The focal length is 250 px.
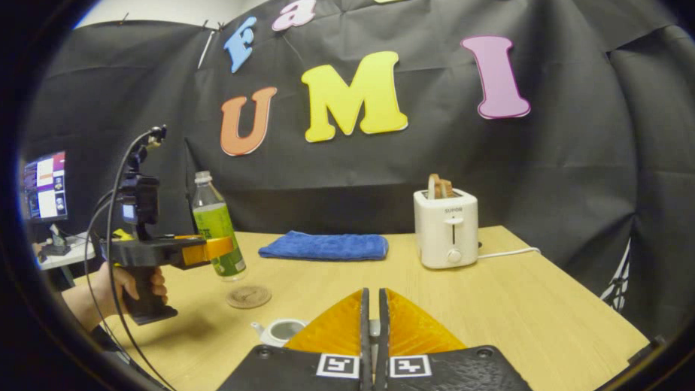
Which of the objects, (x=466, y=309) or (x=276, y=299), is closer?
(x=466, y=309)

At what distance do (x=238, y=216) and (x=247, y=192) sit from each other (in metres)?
0.13

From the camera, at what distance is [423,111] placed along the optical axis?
2.032ft

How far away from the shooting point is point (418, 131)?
63.4cm

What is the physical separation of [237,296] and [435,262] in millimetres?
406

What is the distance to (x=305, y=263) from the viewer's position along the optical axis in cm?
57.0

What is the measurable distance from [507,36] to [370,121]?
54.6cm

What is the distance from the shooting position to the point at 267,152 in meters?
0.86

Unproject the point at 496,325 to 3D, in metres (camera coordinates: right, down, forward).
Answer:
(0.194, 0.210, 0.236)

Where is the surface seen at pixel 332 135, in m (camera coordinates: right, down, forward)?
(-0.053, -0.218, 0.754)

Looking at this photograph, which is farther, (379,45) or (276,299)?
(379,45)

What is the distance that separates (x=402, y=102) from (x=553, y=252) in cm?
70.0

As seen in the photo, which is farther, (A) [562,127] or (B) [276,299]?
(A) [562,127]

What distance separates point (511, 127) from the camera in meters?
0.51

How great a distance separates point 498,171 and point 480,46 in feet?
1.39

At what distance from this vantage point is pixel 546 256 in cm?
51.5

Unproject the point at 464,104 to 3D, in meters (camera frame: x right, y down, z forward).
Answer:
(0.314, -0.284, 0.554)

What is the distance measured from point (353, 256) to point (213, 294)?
0.34 meters

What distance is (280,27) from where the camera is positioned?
0.82 m

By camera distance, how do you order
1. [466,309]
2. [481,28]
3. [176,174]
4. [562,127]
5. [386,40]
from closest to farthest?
[466,309], [562,127], [481,28], [386,40], [176,174]

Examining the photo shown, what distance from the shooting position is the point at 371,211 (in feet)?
2.38

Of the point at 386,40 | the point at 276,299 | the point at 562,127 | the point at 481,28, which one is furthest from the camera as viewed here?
the point at 386,40

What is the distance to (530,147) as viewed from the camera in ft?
1.64
